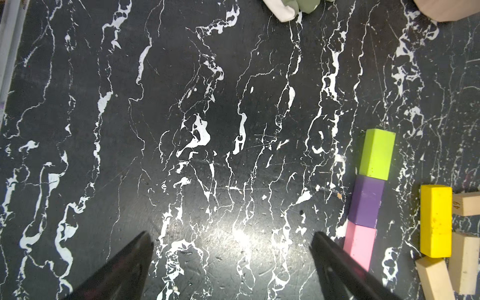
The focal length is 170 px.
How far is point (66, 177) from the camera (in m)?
0.21
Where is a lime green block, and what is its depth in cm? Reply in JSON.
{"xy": [379, 139], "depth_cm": 22.0}
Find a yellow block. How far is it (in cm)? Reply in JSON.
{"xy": [430, 223], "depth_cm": 22.7}
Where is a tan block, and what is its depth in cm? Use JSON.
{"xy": [432, 270], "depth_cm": 22.5}
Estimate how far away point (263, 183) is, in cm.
22.5
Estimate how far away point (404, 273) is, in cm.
23.9
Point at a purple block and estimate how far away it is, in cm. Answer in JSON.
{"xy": [369, 186], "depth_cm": 21.9}
